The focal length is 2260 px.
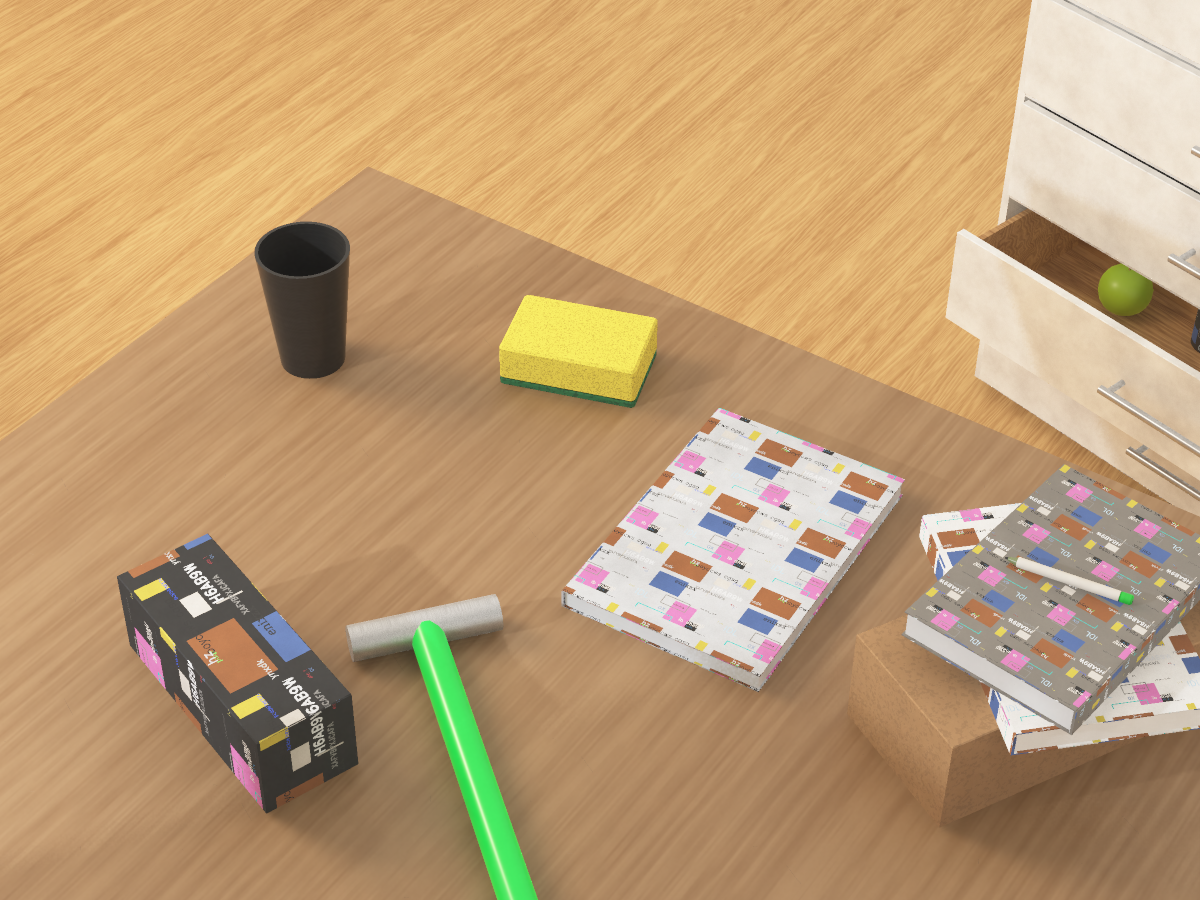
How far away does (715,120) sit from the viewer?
3.548 m

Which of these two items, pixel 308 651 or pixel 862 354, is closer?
pixel 308 651

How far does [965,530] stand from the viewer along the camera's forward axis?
1577 millimetres

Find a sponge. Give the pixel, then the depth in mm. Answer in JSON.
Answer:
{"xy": [578, 351], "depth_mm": 1821}

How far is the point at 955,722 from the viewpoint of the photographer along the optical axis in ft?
4.832

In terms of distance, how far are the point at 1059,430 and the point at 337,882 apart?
5.661 ft

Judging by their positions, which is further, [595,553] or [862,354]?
[862,354]

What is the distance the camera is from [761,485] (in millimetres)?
1736

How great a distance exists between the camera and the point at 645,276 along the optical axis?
3.248 m

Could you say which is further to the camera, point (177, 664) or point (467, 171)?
point (467, 171)

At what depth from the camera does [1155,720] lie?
145.9 cm

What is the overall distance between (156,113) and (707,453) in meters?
2.022

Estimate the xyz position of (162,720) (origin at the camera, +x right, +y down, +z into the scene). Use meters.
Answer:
(-0.305, 0.188, 1.577)

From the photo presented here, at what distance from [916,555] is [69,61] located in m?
2.353

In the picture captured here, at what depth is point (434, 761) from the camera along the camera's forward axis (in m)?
1.551

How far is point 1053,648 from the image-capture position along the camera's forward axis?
57.61 inches

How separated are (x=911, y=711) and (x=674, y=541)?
26.8 centimetres

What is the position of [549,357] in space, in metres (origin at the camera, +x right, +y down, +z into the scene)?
(-0.041, -0.074, 1.817)

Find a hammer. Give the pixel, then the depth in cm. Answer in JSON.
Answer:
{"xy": [456, 720], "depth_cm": 154.5}
